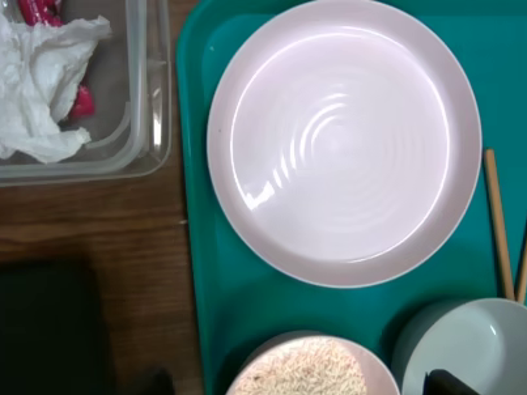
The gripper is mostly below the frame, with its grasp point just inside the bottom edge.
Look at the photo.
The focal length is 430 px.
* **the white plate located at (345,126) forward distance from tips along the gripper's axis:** 22.4 cm
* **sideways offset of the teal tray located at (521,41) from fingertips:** 16.5 cm to the right
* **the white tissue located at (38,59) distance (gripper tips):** 21.2 cm
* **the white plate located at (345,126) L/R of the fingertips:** right
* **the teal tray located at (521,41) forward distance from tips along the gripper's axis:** 27.7 cm
